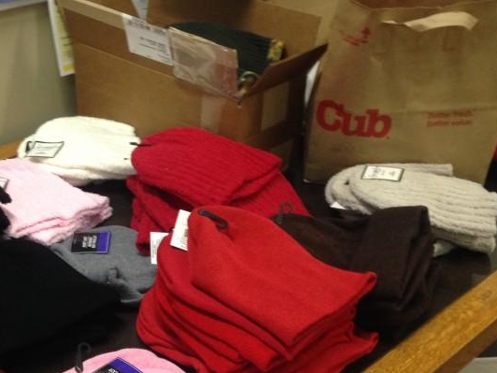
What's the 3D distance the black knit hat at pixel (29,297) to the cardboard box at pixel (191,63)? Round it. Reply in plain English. The estimated distance from the cardboard box at pixel (191,63) to the black knit hat at pixel (29,297) is 0.5 m.
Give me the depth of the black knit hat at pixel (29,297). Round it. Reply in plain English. Relative to the camera, the black knit hat at pixel (29,297) sits at a depth of 1.4 m.
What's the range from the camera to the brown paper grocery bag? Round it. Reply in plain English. The brown paper grocery bag has a depth from the camera of 1.6 m.
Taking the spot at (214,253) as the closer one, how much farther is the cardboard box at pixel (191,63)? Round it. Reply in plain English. Relative to the spot at (214,253), the cardboard box at pixel (191,63) is further back by 0.3 m.
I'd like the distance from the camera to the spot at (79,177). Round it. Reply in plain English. The spot at (79,177) has a depth from the camera of 1.7 m.
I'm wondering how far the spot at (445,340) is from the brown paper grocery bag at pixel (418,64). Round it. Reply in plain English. Taking depth into account, the brown paper grocery bag at pixel (418,64) and the spot at (445,340) are 0.4 m apart.
